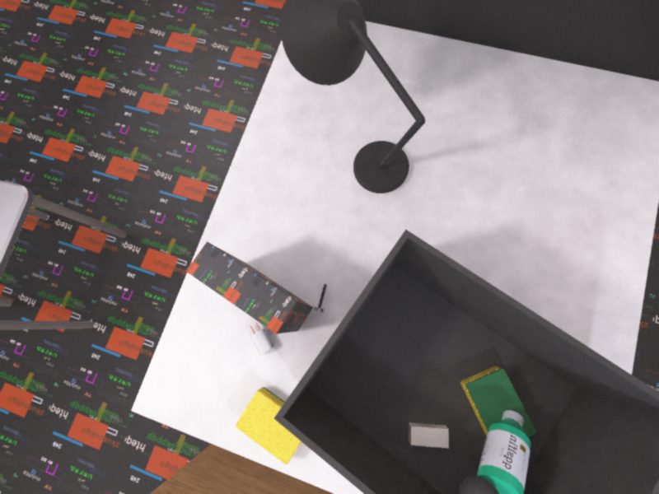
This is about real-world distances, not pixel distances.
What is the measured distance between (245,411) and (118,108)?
5.191 feet

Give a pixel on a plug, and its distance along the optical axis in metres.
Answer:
(261, 341), 0.656 metres

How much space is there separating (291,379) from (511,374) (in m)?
0.401

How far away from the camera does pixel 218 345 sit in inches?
26.98

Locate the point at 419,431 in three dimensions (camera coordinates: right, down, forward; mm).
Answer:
(154, 316, 600)

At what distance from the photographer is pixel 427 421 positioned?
0.624 metres

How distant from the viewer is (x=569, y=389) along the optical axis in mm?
617

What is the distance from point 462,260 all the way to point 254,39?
1.498 m

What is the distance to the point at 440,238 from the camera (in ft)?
2.283

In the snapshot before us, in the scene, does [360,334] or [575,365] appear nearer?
[575,365]

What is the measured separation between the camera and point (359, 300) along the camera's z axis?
46.5 centimetres

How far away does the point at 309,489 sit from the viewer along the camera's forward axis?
3.824 ft

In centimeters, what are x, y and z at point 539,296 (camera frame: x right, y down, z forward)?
(39.4, 9.3, 65.7)

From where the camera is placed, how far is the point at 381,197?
28.50 inches

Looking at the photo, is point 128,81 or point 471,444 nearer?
point 471,444

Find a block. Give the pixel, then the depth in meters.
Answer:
[428,435], 0.597 meters

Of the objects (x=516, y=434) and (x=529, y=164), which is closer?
(x=516, y=434)

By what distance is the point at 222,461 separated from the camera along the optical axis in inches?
45.69

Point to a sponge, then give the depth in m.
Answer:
(494, 398), 0.592 m

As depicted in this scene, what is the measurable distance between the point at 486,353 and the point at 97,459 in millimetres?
1429
